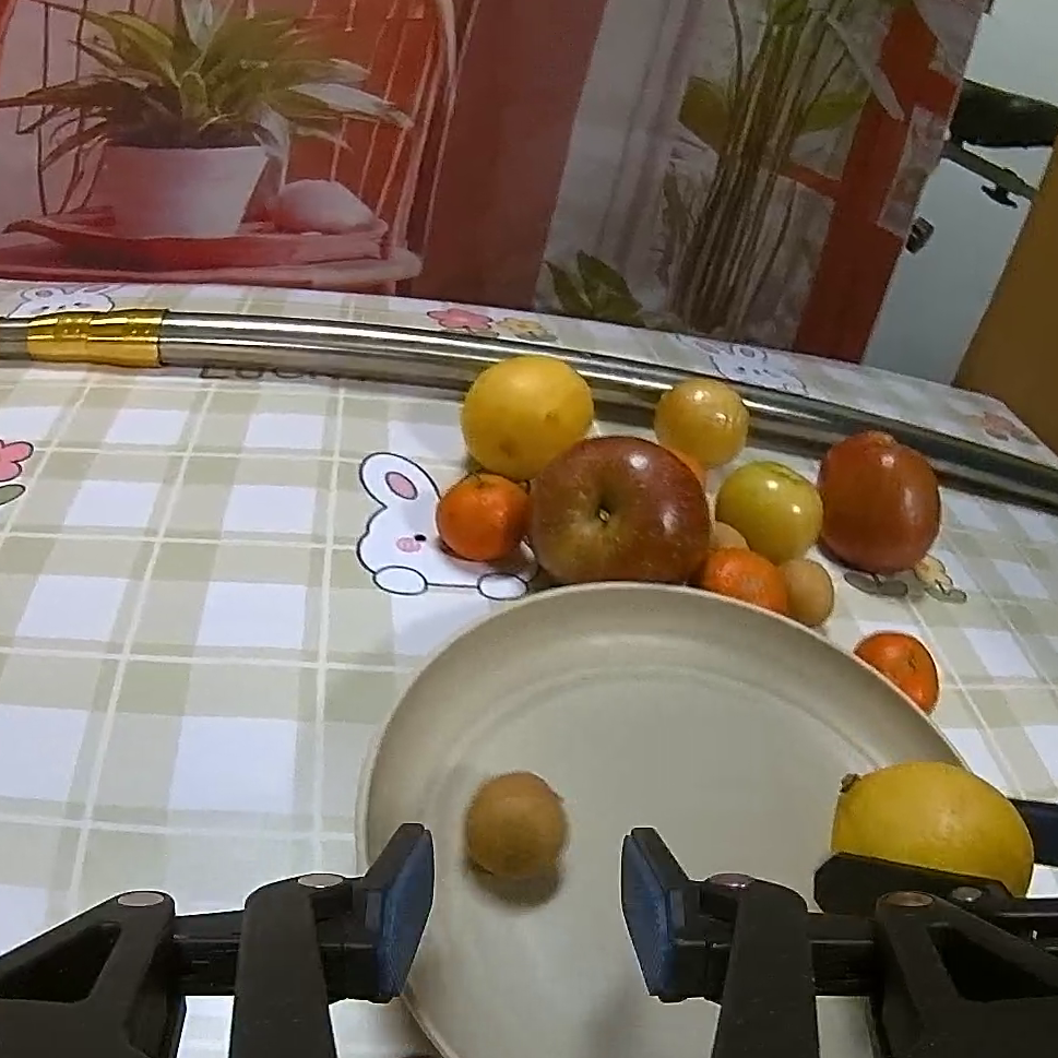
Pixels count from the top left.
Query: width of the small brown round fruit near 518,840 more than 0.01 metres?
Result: yes
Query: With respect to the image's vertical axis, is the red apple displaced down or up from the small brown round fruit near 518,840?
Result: up
